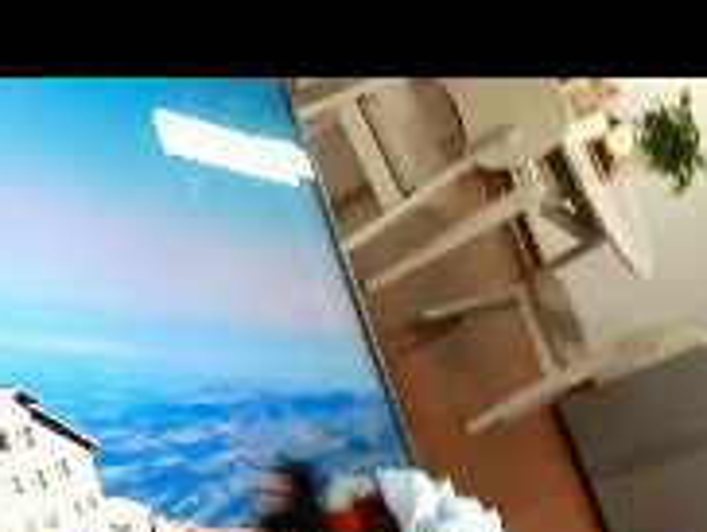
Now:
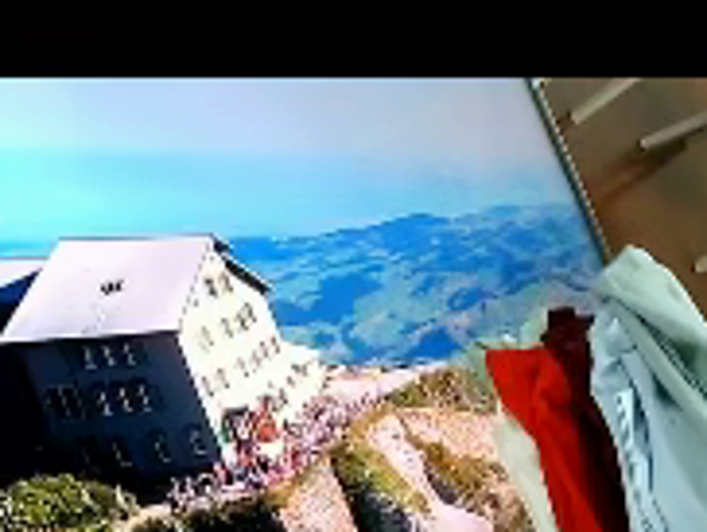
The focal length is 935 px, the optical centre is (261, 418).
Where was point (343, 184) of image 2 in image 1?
[174, 343]
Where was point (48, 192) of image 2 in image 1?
out of view
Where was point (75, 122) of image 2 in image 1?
out of view
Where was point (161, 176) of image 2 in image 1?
out of view
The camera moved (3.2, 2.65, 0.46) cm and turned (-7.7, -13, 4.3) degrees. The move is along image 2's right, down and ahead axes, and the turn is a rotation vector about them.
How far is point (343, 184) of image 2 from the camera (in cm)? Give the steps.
Same point in image 1: (174, 343)
Lens distortion: small
With the camera's turn undone = (174, 343) rotated by (7.7, 13, -4.3) degrees = (377, 212)
Disparity in x = 377 − 343 = 34 px
Pixels from centre = 377 − 261 = 116 px
Depth = (focal length × move right − pixels from centre × move ahead) ÷ disparity = (935 × 3.2 − 116 × 0.46) ÷ 34 = (2992 − 53.36) ÷ 34 = 2938.64 ÷ 34 = 86.4 cm
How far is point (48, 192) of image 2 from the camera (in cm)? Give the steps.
Same point in image 1: out of view, so can't triangulate
Estimated depth ≈ 64.6 cm
